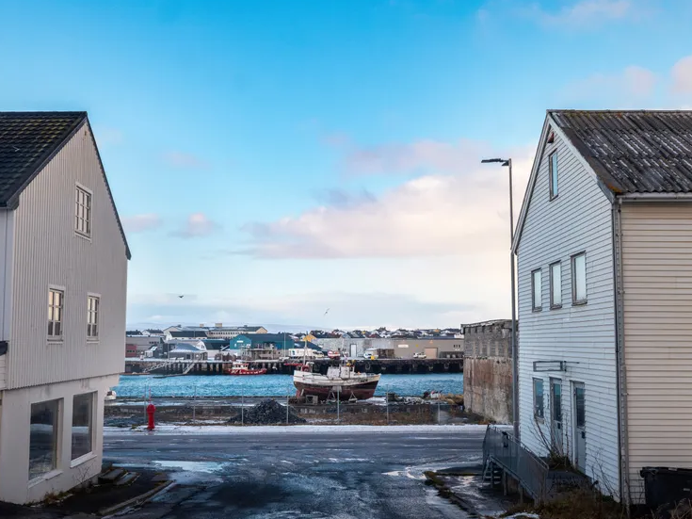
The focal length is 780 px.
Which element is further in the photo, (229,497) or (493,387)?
(493,387)

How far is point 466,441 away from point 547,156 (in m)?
16.9

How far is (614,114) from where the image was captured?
2286cm

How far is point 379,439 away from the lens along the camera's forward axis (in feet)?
120

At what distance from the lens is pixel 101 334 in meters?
23.3

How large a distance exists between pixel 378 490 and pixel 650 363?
8.70m

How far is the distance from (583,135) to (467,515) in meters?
10.4

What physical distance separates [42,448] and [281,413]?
96.0 feet

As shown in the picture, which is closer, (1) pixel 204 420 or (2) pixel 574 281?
(2) pixel 574 281

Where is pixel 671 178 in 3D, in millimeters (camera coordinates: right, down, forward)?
(7482, -1860, 18118)

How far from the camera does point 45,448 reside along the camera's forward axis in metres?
19.6

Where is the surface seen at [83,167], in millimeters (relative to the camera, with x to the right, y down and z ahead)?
(-7352, -2581, 21711)

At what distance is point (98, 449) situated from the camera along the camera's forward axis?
918 inches

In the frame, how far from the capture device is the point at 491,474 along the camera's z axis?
72.9 feet

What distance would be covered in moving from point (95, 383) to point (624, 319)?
49.3ft

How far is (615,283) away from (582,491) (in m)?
4.56

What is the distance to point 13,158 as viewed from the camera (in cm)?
1851

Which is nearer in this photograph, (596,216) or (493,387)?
(596,216)

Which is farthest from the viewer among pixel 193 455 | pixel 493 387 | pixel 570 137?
pixel 493 387

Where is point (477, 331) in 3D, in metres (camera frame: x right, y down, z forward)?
(8.41, 4.57, 50.09)

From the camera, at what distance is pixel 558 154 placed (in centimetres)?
2187

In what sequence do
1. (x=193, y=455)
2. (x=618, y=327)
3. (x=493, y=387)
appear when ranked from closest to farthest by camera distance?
(x=618, y=327) < (x=193, y=455) < (x=493, y=387)

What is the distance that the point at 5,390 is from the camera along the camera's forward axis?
16874 millimetres
